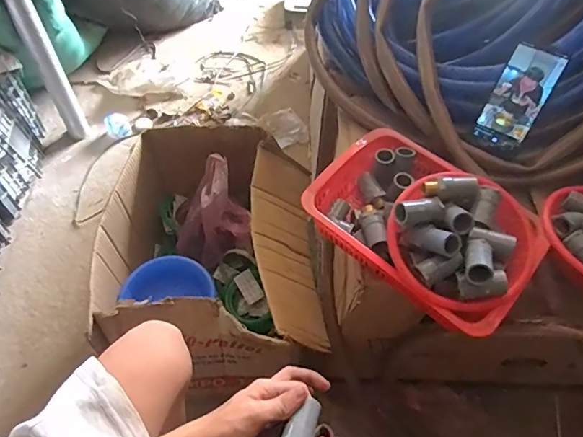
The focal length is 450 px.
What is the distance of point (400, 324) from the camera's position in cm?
72.9

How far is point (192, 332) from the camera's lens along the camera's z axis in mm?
752

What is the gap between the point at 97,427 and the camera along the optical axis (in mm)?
433

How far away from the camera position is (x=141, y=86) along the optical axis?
1524 millimetres

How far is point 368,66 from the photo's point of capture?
2.571ft

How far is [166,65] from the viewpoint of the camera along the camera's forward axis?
161.2 cm

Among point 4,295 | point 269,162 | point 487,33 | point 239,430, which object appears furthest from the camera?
point 4,295

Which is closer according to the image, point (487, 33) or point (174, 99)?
point (487, 33)

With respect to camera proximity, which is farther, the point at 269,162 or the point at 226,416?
the point at 269,162

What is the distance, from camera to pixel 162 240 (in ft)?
3.522

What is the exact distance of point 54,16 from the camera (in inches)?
45.93

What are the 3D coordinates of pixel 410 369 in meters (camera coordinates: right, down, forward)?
(0.241, 0.308, 0.934)

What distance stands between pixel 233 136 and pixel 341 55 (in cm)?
27.0

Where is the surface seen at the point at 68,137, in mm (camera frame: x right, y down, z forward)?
(-709, -258, 1423)

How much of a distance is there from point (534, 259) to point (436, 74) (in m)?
0.322

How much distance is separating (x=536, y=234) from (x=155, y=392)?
48.7 cm

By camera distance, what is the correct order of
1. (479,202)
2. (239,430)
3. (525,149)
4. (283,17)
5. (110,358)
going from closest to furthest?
1. (239,430)
2. (110,358)
3. (479,202)
4. (525,149)
5. (283,17)

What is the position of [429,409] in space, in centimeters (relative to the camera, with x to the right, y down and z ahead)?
(27.8, 38.5, 92.8)

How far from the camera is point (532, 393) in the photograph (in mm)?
960

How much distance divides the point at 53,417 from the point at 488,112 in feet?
2.241

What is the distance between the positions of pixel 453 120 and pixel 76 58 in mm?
1237

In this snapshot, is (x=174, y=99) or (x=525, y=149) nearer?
(x=525, y=149)

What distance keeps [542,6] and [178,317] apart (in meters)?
0.765
